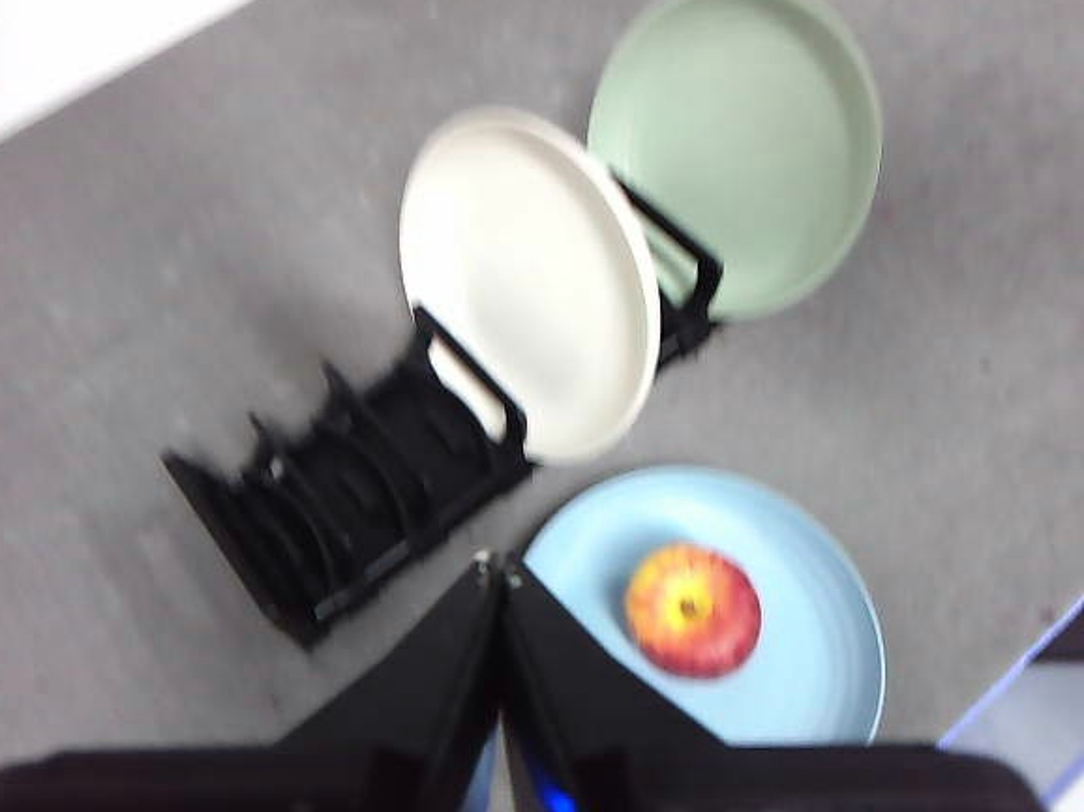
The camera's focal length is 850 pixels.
[request] I'd like the distance from the camera to the blue plate located at x=811, y=681.
[reply] About 47.1cm
[request] Hey, how wide's the pale green plate located at x=736, y=107?
[reply] About 14.9cm
[request] Tell me the distance between the camera and the pale green plate located at x=736, y=107.
[reply] About 53.4cm
